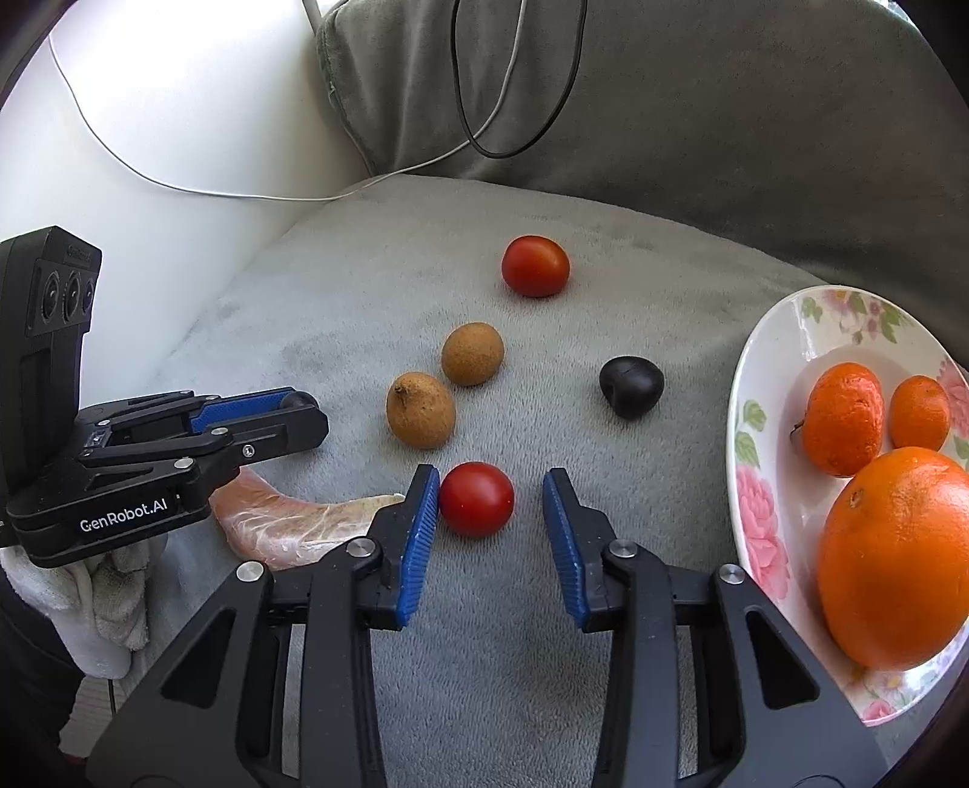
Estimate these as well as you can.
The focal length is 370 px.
Is the red tomato near (533, 263) nearer to the camera than the grey fleece blanket near (489, 690), or the other way round? Answer in a sentence. -> The nearer to the camera, of the grey fleece blanket near (489, 690) and the red tomato near (533, 263), is the grey fleece blanket.
How far off is the red tomato near (533, 263) from the grey fleece blanket near (489, 690)? Round it. Answer in a sentence. -> The real-world distance between the grey fleece blanket near (489, 690) and the red tomato near (533, 263) is approximately 7 inches.
Planning a pinch grasp: is the red tomato near (533, 263) narrower than the 2 inches finger gap? True or false? -> true
Distance of the floral plate near (782, 499) from the lens? Round it. Answer in a sentence. -> From the viewpoint of this photo, the floral plate near (782, 499) is 4 inches away.
